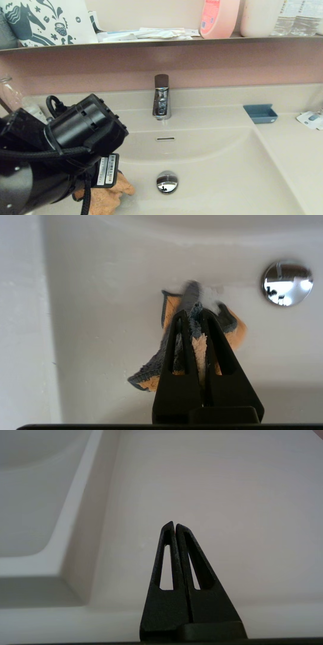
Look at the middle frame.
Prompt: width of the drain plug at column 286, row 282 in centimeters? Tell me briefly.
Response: The drain plug at column 286, row 282 is roughly 7.2 centimeters across.

